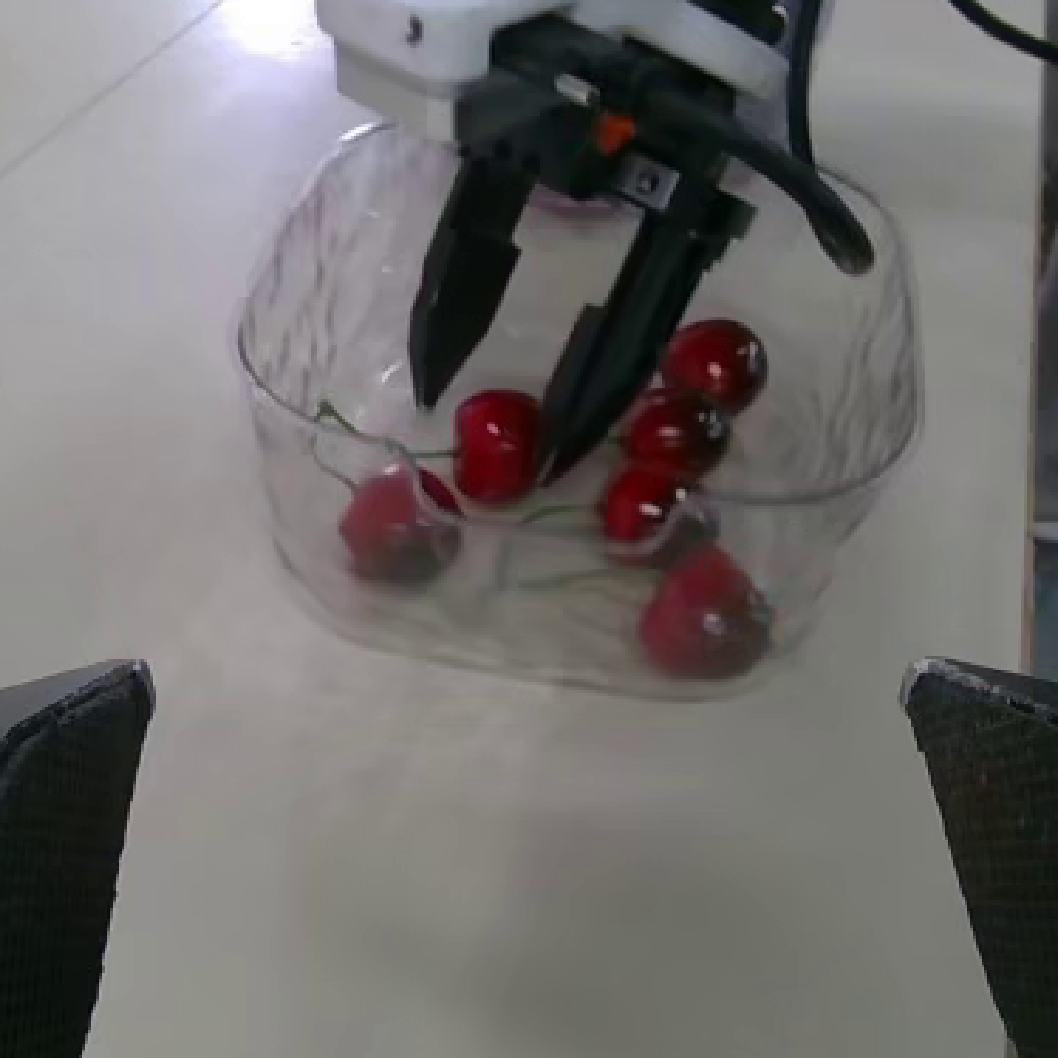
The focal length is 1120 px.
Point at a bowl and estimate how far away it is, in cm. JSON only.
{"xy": [674, 612], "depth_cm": 27.8}
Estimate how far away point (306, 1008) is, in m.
0.222
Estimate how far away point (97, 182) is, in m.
0.436
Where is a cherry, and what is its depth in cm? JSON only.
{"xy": [400, 544], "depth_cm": 29.5}
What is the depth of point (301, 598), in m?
0.296
